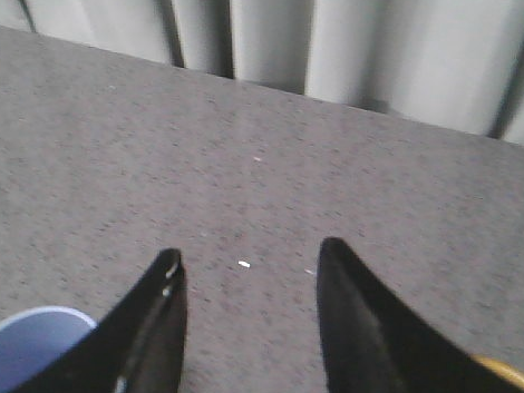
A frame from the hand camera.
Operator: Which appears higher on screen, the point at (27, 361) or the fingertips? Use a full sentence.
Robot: In the photo, the fingertips appear higher than the point at (27, 361).
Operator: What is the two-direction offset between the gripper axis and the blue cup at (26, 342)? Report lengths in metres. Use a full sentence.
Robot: In the tool frame, pointing the fingers straight at the blue cup at (26, 342) calls for a shift of 0.123 m left and 0.140 m down.
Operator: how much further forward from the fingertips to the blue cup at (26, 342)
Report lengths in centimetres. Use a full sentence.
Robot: For the fingertips to be even with the blue cup at (26, 342), the arm must advance 14.5 cm.
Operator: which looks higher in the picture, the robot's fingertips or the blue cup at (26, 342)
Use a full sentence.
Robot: In the picture, the robot's fingertips appear higher than the blue cup at (26, 342).
